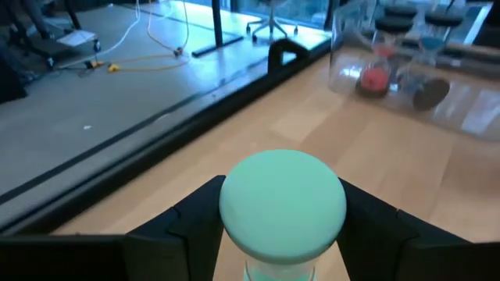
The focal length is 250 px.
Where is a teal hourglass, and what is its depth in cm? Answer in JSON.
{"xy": [282, 204], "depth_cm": 8.5}
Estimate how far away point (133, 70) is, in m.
2.421
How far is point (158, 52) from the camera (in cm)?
275.4
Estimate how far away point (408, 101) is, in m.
0.328
